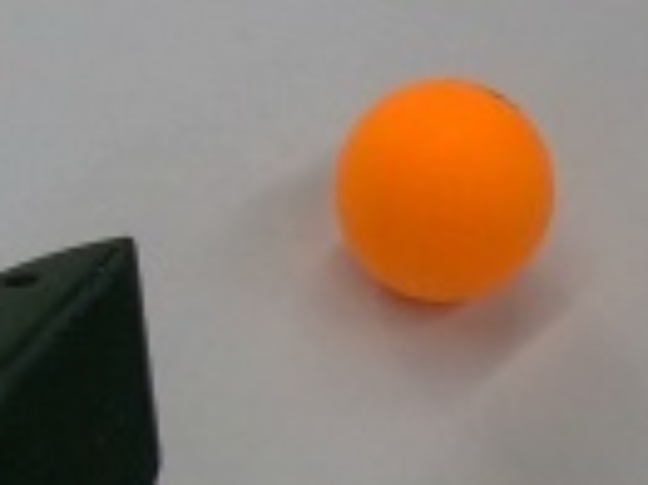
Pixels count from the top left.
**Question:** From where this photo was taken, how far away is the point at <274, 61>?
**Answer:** 25.4 centimetres

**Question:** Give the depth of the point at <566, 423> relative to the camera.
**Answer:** 19.1 centimetres

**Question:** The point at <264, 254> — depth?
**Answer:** 21.5 centimetres

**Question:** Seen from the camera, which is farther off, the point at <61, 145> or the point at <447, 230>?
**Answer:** the point at <61, 145>

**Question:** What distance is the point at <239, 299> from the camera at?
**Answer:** 20.7 centimetres

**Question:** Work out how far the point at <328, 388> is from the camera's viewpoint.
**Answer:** 19.4 centimetres

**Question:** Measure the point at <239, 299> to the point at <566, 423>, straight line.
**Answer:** 6.5 centimetres

